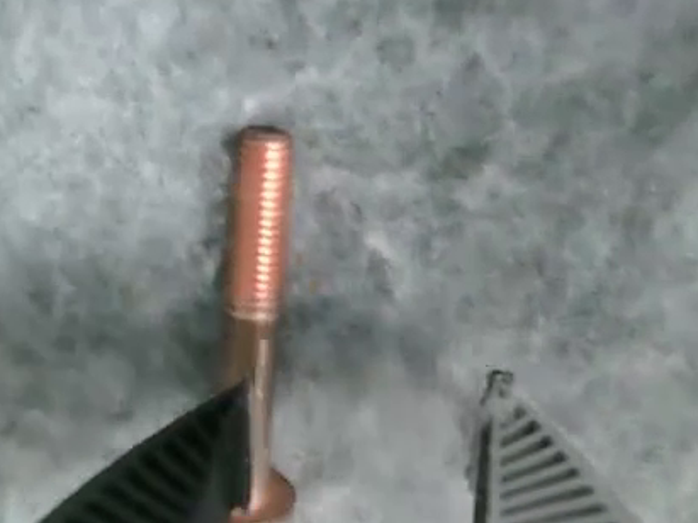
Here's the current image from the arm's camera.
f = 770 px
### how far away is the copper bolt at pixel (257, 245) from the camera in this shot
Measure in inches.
4.9 in

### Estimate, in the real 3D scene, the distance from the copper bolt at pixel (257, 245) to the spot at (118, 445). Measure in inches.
2.0 in

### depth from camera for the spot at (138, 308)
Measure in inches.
5.2 in

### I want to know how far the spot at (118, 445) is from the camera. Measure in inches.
5.6 in

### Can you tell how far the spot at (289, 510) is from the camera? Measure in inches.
5.7 in

